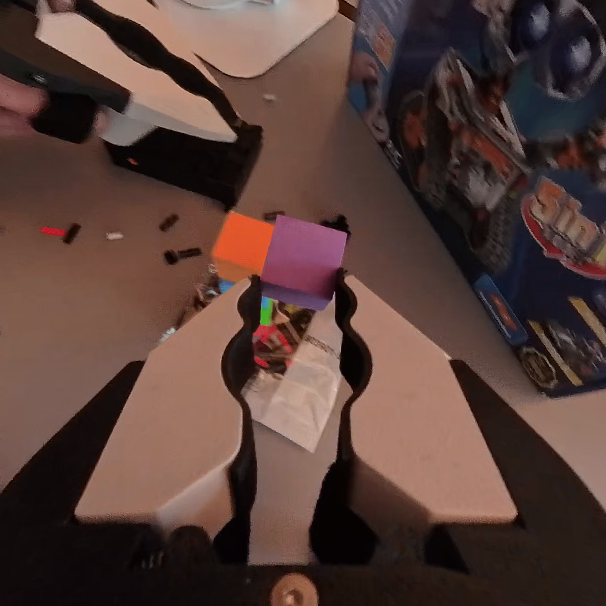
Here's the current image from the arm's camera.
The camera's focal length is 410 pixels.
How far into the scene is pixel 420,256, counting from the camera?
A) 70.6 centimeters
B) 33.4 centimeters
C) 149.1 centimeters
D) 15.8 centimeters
B) 33.4 centimeters
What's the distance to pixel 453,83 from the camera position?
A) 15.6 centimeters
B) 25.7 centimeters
B) 25.7 centimeters
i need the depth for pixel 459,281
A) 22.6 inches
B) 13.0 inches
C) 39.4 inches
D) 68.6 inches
B) 13.0 inches
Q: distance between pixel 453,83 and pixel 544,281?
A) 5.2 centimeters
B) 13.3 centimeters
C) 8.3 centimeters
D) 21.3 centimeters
B) 13.3 centimeters
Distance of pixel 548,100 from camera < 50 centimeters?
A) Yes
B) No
A) Yes
